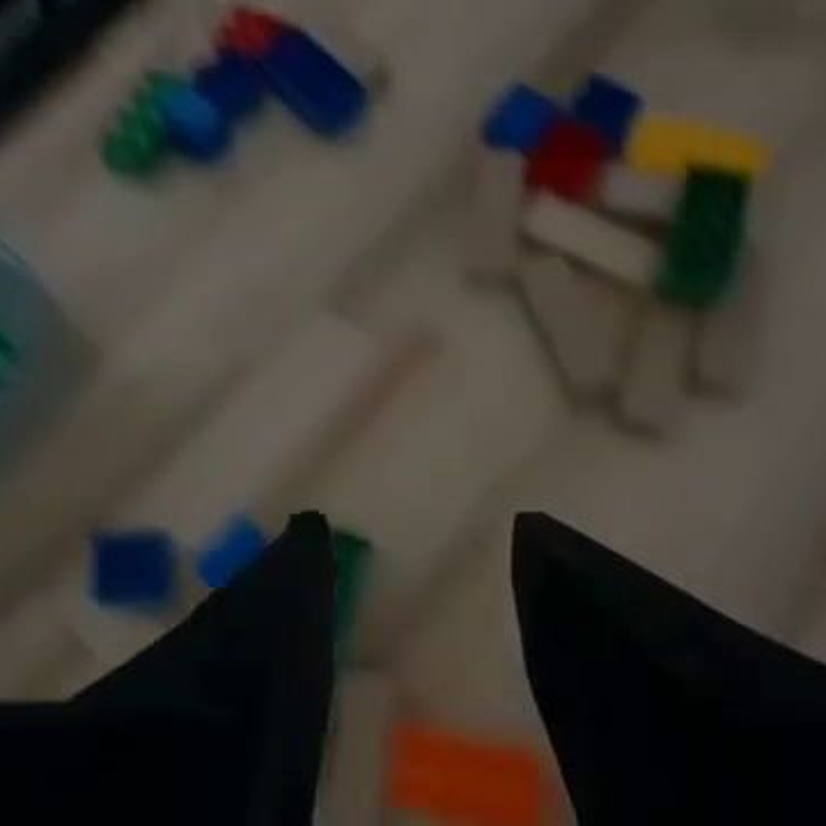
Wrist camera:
Drawing a vertical divider line midway between the small blue brick near [526, 113] and the green brick near [705, 239], which side of it is the green brick near [705, 239] on, right or left? right
If the photo were read like a map with north at the top, which of the green brick near [705, 239] or the small blue brick near [526, 113] would be further north? the small blue brick
Mirror the photo across its vertical centre line. From the green brick near [705, 239], which way is the small blue brick near [526, 113] now, left or right? right
